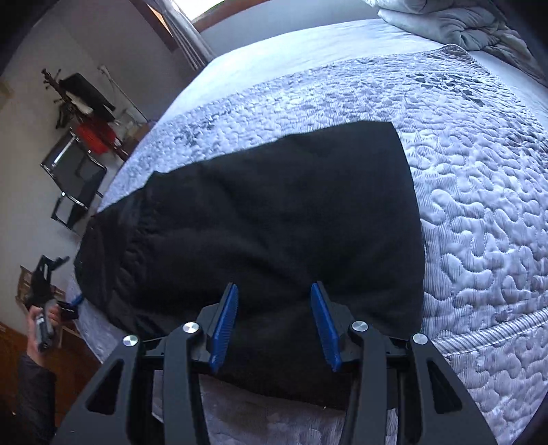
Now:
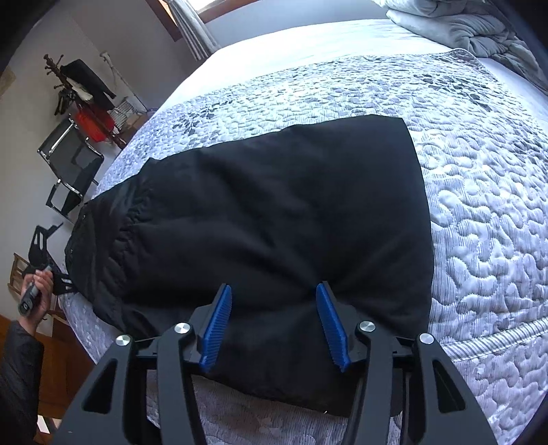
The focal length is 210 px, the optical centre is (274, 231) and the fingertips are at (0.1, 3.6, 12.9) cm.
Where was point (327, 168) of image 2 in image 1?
[321, 174]
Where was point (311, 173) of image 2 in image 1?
[306, 179]
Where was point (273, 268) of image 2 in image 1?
[270, 271]
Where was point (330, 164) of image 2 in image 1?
[324, 170]
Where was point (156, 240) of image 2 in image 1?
[164, 250]
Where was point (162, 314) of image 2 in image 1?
[170, 319]
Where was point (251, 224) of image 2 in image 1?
[250, 230]
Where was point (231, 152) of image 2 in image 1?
[231, 162]
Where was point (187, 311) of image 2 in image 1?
[193, 313]
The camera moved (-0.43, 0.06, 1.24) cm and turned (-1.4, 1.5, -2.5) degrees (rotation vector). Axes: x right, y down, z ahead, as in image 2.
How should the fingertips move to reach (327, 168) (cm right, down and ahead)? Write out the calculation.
Match in image 1: (321, 174)
Lens distortion: small
Corrected for the turn = (321, 174) rotated by (1.4, -1.5, 2.5) degrees = (318, 171)
Disparity in x = 318 - 327 = -9 px, too small to triangulate
Depth ≈ 14.1 cm
Right of the camera ≈ 3.8 cm
Down from the camera ≈ -4.5 cm
From the fingertips = (right, down, depth) - fingertips = (3.8, -4.5, 14.1) - (0.1, 3.6, 12.9) = (3.7, -8.1, 1.2) cm
If I closed now, would that point be between the fingertips? no
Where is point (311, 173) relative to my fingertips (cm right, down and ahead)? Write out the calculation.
Match in image 1: (306, 179)
Lens distortion: small
Corrected for the turn = (306, 179) rotated by (1.4, -1.5, 2.5) degrees = (303, 175)
Disparity in x = 303 - 311 = -8 px, too small to triangulate
Depth ≈ 14.5 cm
Right of the camera ≈ 2.7 cm
Down from the camera ≈ -4.2 cm
From the fingertips = (right, down, depth) - fingertips = (2.7, -4.2, 14.5) - (0.1, 3.6, 12.9) = (2.6, -7.8, 1.6) cm
If I closed now, would that point be between the fingertips? no
